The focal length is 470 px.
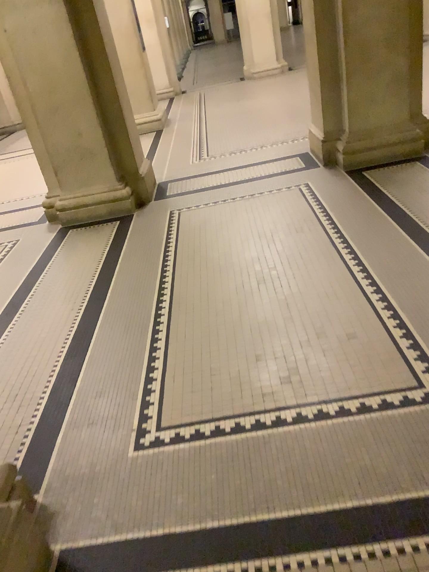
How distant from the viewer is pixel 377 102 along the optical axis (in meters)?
4.05

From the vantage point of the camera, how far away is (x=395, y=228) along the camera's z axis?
3.06 meters

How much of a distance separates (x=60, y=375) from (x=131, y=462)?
0.76 meters

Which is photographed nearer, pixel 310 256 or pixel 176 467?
pixel 176 467

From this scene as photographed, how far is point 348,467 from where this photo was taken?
61.6 inches

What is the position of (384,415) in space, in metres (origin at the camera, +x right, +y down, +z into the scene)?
(0.62, 0.49, 1.72)

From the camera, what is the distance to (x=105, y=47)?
401 cm

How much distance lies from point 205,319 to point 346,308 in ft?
2.39

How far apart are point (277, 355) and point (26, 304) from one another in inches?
71.8

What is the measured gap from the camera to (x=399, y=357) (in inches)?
77.9

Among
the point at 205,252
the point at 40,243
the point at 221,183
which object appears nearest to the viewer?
the point at 205,252

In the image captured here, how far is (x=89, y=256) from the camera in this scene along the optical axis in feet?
12.0

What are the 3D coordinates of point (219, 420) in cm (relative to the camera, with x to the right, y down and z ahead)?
(2, 55, 187)

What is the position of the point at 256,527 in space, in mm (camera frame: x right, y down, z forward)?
(132, 750, 1433)

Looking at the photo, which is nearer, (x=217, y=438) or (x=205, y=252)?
(x=217, y=438)

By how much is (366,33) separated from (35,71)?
8.87 ft

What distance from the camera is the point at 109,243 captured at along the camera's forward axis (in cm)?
384

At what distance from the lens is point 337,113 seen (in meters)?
4.20

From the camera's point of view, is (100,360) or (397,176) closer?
(100,360)

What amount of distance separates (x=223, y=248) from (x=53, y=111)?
2.01 metres

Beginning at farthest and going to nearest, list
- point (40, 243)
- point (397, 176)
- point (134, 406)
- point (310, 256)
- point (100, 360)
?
point (40, 243) > point (397, 176) > point (310, 256) > point (100, 360) > point (134, 406)

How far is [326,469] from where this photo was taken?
1578mm

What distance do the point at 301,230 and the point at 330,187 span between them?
2.82 ft
